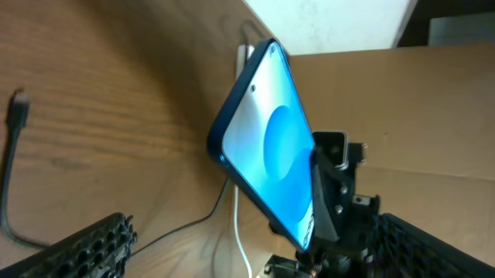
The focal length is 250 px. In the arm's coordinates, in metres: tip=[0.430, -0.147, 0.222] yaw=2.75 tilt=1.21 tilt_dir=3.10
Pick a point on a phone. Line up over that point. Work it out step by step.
Phone: pixel (260, 144)
Where the gripper would land: left of the image
Error right in the image ≈ 0.036 m
Error up in the image ≈ 0.028 m
Image right, in the arm's axes = (cos(yaw), sin(yaw)) = (cos(2.75), sin(2.75)) = (-0.924, 0.382)
Image up, in the arm's axes = (-sin(yaw), cos(yaw)) = (-0.382, -0.924)
Move = error right × image right + error up × image up = 0.036 × (-0.924, 0.382) + 0.028 × (-0.382, -0.924) = (-0.044, -0.012) m
Target = tip + move = (0.430, -0.147) + (-0.044, -0.012) = (0.386, -0.159) m
Length of the move = √((-0.044)² + (-0.012)²) = 0.046 m
Lined up before moving (within 0.02 m)? 0.046 ≥ 0.02, so no
